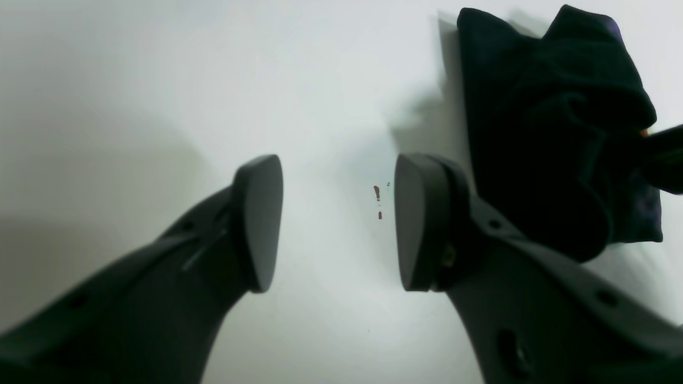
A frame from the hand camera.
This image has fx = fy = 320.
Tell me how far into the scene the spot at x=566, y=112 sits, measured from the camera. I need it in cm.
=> About 22.4 cm.
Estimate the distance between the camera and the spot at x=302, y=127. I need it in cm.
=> About 22.4 cm.
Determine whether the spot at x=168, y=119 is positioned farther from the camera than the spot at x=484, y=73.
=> No.
